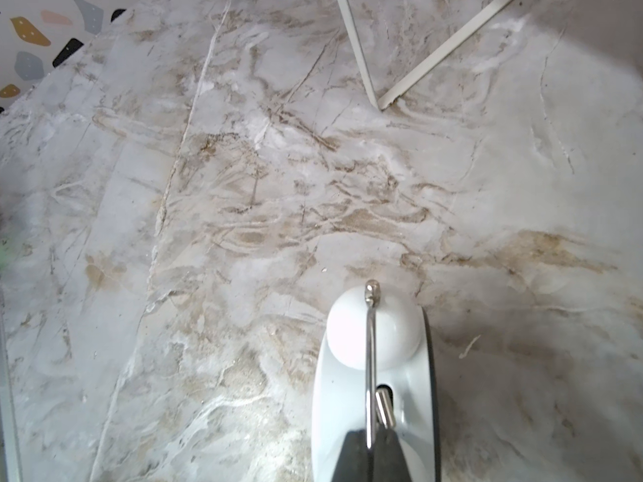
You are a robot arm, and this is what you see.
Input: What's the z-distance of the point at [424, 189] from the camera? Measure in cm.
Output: 23.7 centimeters
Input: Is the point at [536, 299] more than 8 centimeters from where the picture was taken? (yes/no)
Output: Yes
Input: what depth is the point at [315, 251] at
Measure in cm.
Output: 25.4 centimeters
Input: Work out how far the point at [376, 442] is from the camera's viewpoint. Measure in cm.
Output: 8.4 centimeters
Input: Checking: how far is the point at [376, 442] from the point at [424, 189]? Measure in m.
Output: 0.186 meters
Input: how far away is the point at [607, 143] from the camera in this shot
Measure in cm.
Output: 19.5 centimeters
